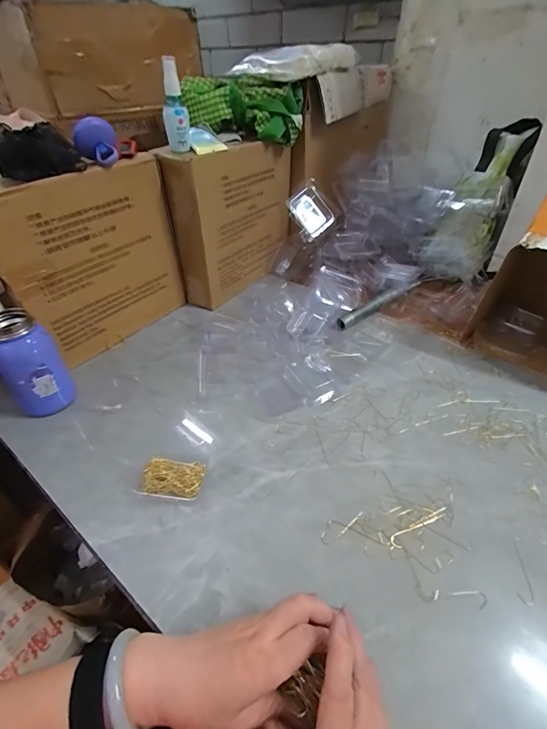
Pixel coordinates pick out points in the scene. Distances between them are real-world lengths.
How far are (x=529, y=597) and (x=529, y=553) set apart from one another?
46 millimetres

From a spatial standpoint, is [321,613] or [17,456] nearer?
[321,613]

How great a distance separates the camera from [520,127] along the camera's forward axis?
76.4 cm

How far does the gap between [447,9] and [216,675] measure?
3.808 feet

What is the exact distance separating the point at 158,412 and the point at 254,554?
0.24m

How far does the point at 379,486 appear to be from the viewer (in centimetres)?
42.8

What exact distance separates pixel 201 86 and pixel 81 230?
0.37m

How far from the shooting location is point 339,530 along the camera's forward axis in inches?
15.29

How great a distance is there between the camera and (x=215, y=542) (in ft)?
1.24

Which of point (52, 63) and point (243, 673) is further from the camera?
point (52, 63)

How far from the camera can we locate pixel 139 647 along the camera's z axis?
0.899 feet

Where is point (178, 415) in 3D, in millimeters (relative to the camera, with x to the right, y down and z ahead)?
(-134, 72, 509)

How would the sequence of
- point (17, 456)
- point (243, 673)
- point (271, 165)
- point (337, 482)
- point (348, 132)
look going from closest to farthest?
point (243, 673) < point (337, 482) < point (17, 456) < point (271, 165) < point (348, 132)

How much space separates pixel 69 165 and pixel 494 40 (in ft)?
2.88

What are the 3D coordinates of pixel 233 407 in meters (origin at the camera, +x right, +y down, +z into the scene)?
(-0.058, 0.063, 0.528)

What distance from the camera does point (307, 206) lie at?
2.579 ft

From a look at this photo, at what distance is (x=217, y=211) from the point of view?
2.113 feet

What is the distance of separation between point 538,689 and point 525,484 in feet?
0.66

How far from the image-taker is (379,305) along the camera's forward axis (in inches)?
27.31

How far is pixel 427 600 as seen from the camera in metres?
0.34

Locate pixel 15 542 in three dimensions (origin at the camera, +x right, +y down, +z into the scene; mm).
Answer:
(-525, 361, 732)

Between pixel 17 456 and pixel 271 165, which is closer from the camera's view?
pixel 17 456

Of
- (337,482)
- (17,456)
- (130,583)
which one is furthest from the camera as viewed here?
(17,456)
